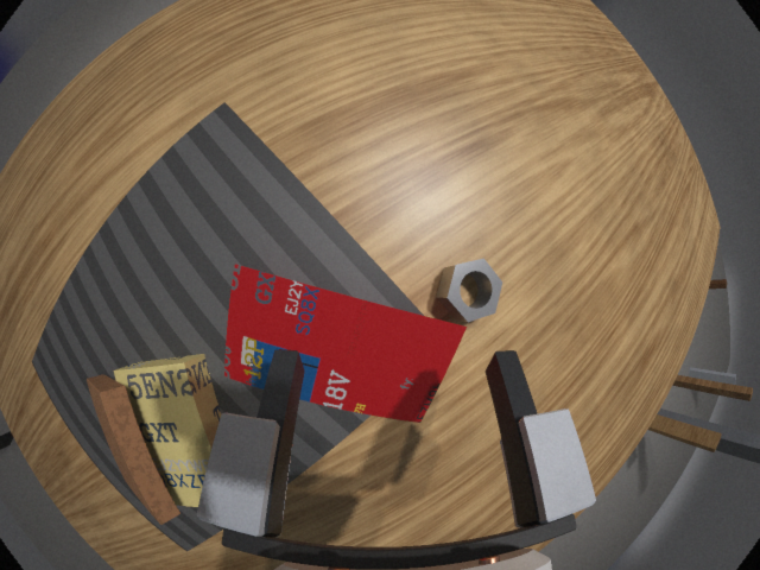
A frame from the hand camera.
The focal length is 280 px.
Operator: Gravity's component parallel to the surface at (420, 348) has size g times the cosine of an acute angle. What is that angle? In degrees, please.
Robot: 70
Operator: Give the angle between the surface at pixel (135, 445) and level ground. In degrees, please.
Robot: 56
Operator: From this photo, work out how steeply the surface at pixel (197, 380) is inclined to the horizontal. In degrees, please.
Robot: 90
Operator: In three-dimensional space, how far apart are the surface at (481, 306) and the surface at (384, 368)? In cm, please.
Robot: 6.4
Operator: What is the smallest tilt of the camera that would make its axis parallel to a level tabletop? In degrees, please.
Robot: 80
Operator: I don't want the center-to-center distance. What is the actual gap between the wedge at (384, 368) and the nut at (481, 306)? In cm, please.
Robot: 0.4
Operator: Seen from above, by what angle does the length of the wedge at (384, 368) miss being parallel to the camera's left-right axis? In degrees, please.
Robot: 15
